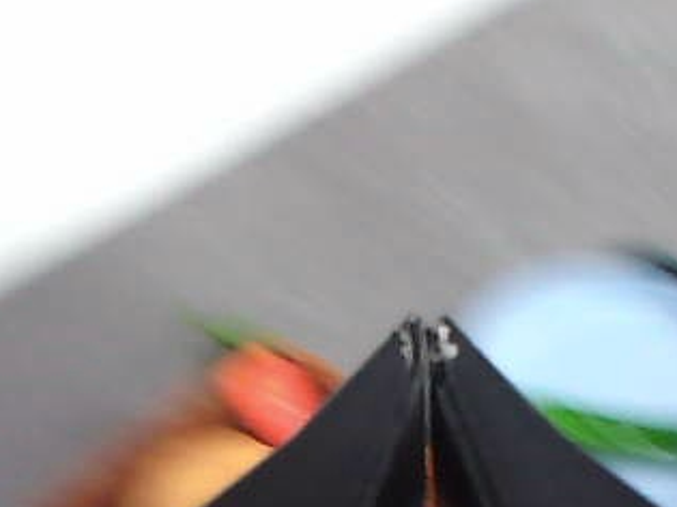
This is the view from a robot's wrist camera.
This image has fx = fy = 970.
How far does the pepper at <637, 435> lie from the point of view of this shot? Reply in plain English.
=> About 60.6 cm from the camera.
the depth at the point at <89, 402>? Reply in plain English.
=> Somewhere near 68.7 cm.
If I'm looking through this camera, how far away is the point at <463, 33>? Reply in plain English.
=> 93.8 cm or so.
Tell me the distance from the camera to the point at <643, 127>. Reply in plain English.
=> Close to 81.0 cm.
